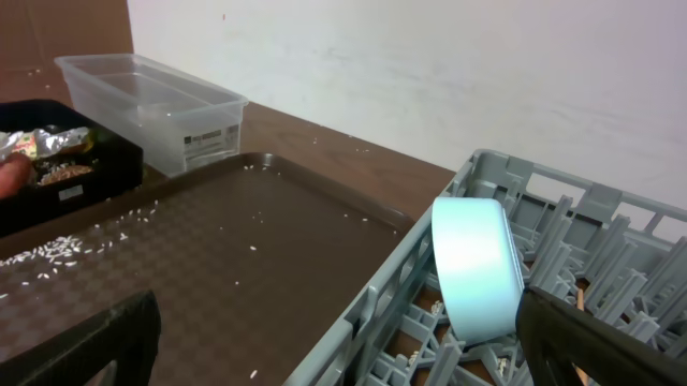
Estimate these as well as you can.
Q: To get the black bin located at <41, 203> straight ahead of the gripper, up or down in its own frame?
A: down
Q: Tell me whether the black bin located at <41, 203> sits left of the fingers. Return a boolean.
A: true
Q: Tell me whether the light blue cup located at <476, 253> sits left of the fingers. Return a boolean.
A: false
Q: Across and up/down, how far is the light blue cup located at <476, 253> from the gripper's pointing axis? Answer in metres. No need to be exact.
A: right 0.09 m and down 0.06 m
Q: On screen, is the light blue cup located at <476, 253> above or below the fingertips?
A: above
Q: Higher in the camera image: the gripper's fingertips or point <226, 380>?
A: the gripper's fingertips
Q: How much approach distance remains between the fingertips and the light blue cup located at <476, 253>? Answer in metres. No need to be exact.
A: 0.12 m
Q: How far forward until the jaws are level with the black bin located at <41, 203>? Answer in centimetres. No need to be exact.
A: 24 cm
